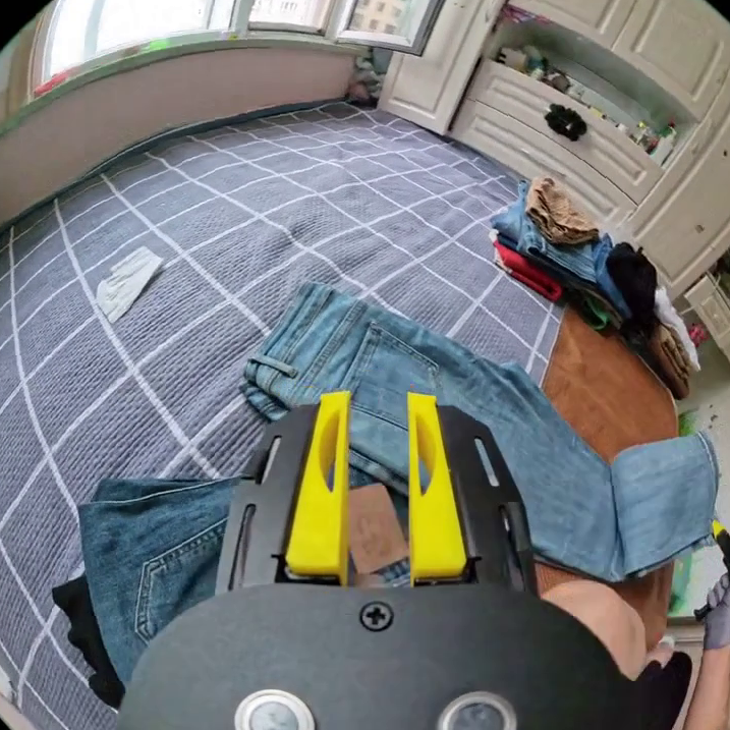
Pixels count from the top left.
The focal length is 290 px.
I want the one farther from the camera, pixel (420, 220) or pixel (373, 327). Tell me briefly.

Pixel (420, 220) is further away.

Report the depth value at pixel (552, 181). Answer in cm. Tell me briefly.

Looks like 96.1 cm.

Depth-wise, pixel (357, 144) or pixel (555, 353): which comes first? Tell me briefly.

Closer: pixel (555, 353)

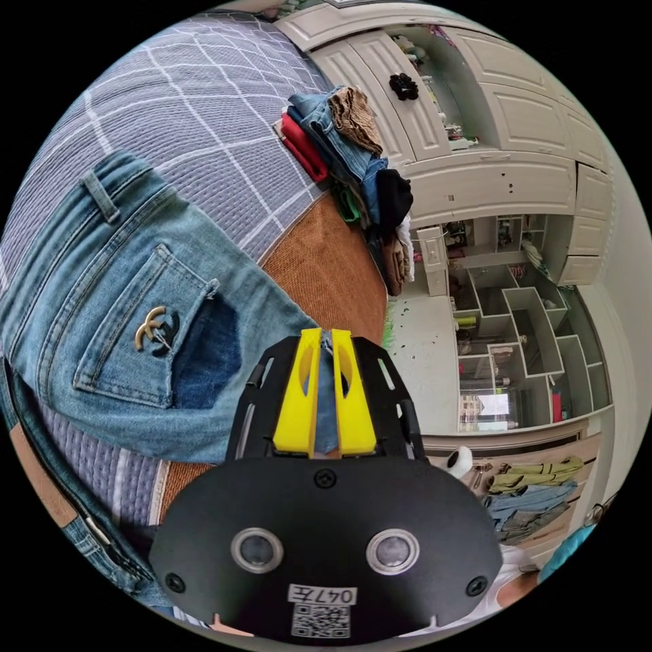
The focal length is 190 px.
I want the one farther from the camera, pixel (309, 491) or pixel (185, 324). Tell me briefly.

Pixel (185, 324) is further away.

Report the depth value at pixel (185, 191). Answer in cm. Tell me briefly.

Looks like 23.2 cm.

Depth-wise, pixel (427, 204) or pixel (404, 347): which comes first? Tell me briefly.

Closer: pixel (427, 204)

